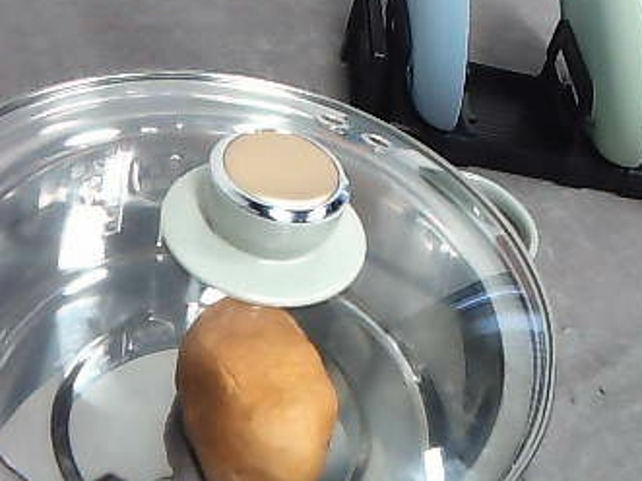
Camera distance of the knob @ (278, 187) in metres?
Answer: ~0.290 metres.
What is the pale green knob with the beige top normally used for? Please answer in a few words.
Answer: Lifting the lid
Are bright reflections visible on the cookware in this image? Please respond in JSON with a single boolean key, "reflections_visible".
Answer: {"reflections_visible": true}
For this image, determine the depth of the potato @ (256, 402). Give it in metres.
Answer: ~0.343 metres.
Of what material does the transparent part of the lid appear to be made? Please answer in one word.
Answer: Glass
